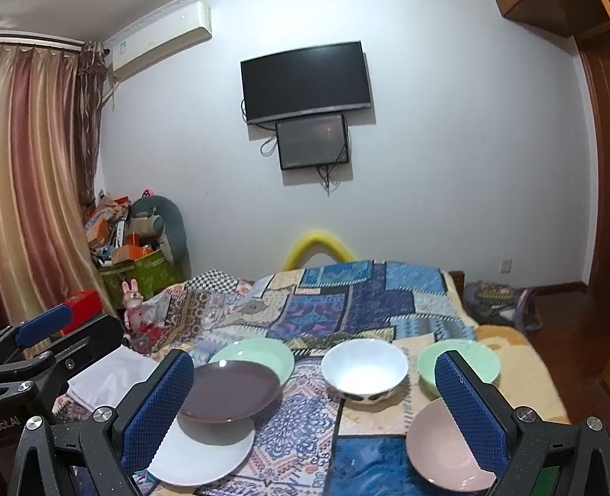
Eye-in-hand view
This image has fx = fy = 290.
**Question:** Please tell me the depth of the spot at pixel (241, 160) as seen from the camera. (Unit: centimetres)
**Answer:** roughly 171.9cm

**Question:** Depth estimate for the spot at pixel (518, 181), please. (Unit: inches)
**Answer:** roughly 56.4in

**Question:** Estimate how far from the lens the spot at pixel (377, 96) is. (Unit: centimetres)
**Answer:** roughly 148.0cm

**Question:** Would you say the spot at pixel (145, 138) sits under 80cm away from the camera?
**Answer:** no

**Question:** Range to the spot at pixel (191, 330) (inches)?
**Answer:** roughly 41.2in

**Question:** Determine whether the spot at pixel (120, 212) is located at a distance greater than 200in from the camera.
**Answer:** no

